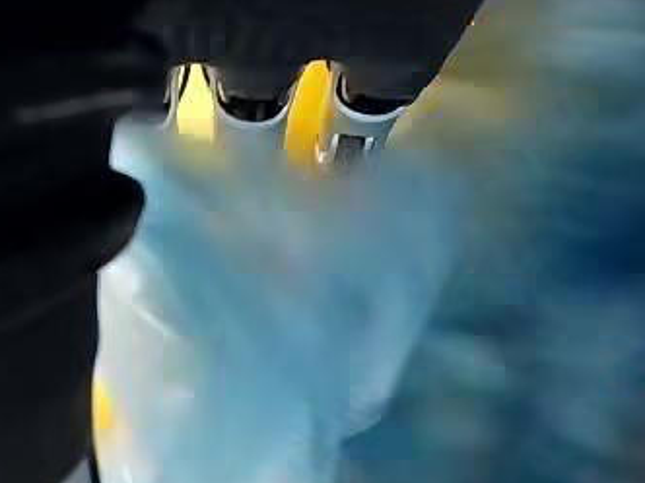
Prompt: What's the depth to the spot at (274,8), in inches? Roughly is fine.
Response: Roughly 3 inches.

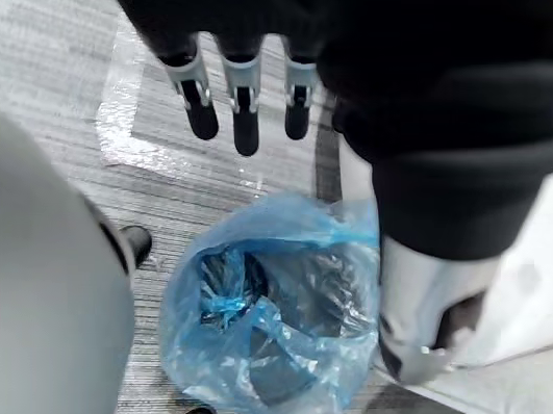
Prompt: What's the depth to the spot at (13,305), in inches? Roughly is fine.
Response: Roughly 4 inches.

